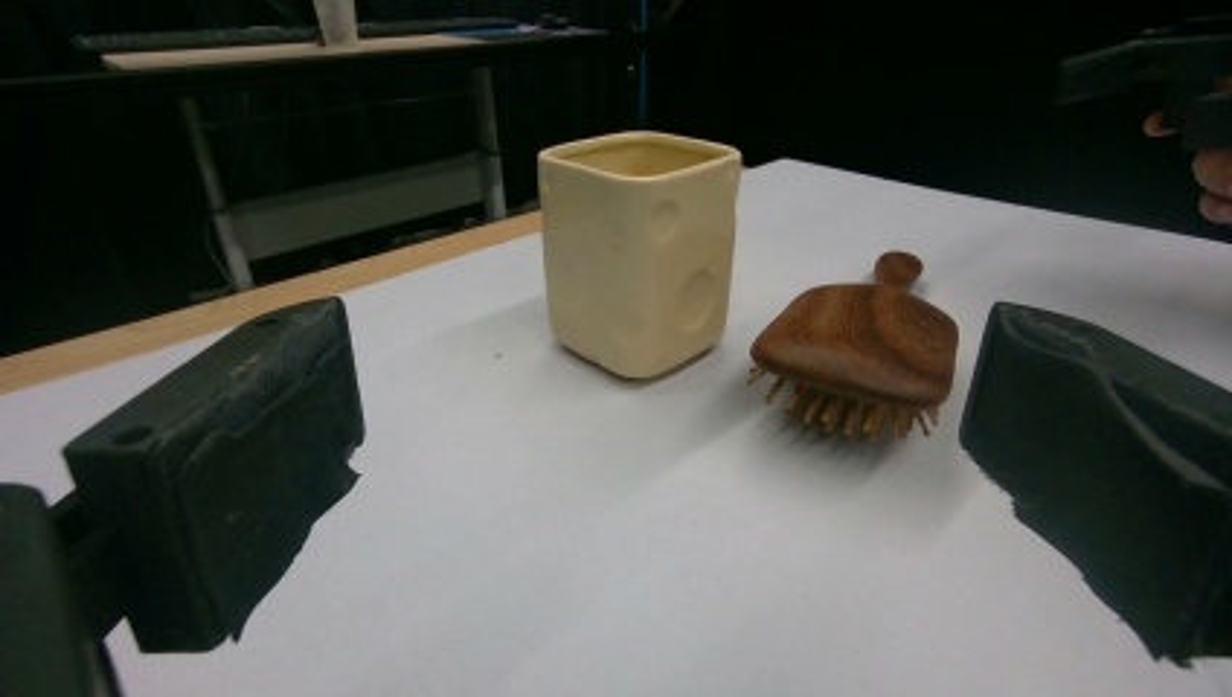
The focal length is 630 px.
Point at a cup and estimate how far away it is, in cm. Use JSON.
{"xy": [640, 187], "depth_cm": 27.4}
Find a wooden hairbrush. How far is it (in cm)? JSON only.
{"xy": [858, 341], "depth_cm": 26.7}
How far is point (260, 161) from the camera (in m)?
1.770
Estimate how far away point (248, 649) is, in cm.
20.2
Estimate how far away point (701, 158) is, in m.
0.331
